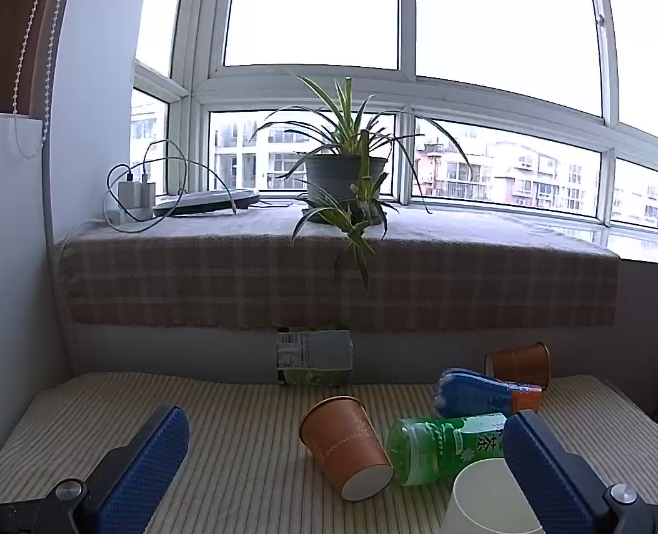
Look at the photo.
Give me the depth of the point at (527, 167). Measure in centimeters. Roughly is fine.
126 centimeters.
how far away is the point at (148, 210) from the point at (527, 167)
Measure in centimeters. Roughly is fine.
124 centimeters.
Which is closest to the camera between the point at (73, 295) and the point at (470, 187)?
The point at (73, 295).
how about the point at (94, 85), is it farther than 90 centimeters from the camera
No.
